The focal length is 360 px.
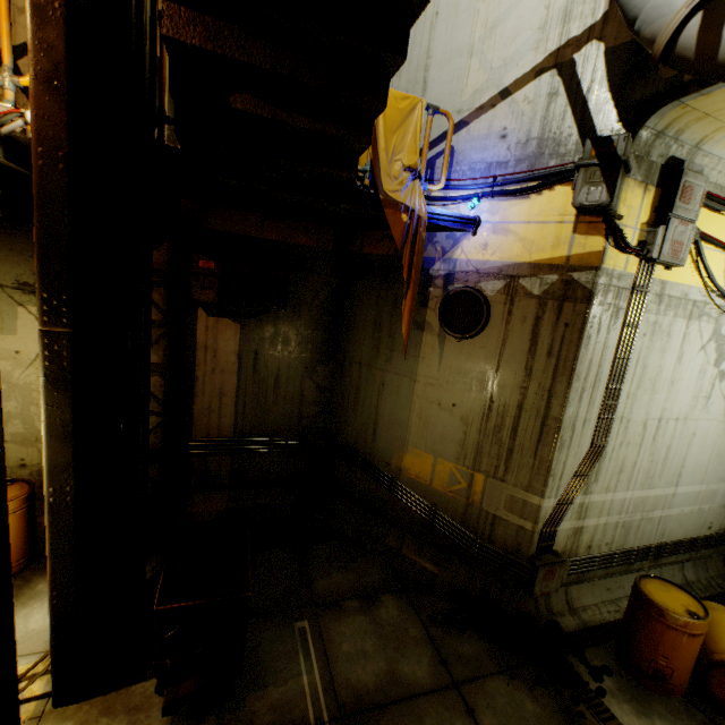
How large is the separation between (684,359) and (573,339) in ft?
7.49

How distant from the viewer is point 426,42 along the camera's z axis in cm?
579

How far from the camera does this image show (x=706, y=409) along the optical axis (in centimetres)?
612

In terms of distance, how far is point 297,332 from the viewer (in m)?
7.07

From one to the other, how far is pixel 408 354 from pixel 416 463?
1975 millimetres

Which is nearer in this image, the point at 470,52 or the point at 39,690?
the point at 39,690

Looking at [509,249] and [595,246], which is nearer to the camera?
[595,246]

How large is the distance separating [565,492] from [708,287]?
3759 millimetres

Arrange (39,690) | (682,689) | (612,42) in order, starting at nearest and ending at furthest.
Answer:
(39,690) → (612,42) → (682,689)

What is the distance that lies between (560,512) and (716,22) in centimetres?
563

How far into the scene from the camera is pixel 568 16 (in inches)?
184

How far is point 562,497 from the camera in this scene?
538 centimetres

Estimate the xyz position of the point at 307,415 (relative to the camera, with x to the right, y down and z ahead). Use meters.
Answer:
(-1.14, 1.09, 7.52)

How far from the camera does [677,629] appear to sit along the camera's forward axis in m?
4.57

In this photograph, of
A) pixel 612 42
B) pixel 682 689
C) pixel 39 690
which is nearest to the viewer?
pixel 39 690

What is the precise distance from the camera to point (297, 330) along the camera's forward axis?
706 centimetres

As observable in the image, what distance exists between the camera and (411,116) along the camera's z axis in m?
5.04

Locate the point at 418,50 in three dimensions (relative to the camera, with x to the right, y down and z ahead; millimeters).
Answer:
(909, -5061, 5879)

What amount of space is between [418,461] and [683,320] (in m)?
4.62

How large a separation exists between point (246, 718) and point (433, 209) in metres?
6.66

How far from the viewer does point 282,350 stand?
278 inches

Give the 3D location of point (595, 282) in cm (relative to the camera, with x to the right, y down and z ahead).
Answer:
(304, -104, 473)
